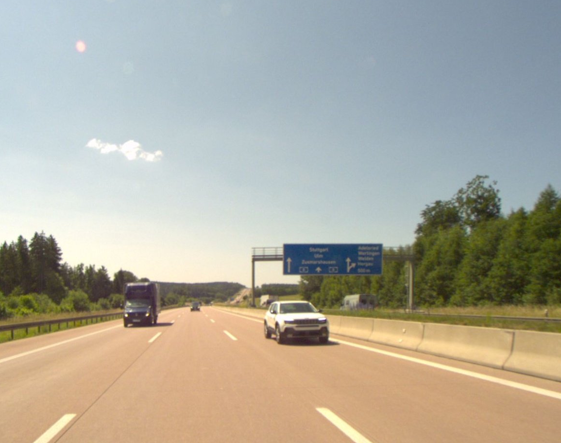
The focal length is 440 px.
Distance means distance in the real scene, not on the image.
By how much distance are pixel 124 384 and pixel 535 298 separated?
52.0 m

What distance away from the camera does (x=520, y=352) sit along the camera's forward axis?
31.7ft

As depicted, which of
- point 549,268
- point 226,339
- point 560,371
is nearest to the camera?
point 560,371

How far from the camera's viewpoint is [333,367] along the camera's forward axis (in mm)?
10761

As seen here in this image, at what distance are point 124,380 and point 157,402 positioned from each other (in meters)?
2.36

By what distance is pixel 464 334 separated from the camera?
11.5 m

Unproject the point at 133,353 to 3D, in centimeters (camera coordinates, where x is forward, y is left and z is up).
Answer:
(1373, 498, -436)

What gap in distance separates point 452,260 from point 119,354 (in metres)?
68.4

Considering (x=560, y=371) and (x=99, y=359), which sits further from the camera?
(x=99, y=359)

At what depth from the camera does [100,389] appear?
774 centimetres

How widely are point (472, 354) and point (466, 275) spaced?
58.1 m

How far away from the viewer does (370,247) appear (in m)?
60.1

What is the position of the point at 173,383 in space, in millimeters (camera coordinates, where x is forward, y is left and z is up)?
(8353, 2199, -3272)

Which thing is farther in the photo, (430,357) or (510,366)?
(430,357)

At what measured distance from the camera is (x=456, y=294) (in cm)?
7178

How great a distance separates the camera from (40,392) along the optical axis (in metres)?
7.38

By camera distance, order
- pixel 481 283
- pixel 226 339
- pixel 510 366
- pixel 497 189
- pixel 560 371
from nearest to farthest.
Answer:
pixel 560 371, pixel 510 366, pixel 226 339, pixel 481 283, pixel 497 189

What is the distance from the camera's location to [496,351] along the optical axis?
1034 cm

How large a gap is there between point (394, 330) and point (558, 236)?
4710 centimetres

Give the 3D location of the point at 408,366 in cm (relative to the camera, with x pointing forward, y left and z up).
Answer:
(1108, -295, -352)

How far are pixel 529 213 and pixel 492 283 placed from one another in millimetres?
11048

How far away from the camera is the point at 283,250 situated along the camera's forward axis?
57.6 metres

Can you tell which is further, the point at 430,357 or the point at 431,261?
the point at 431,261
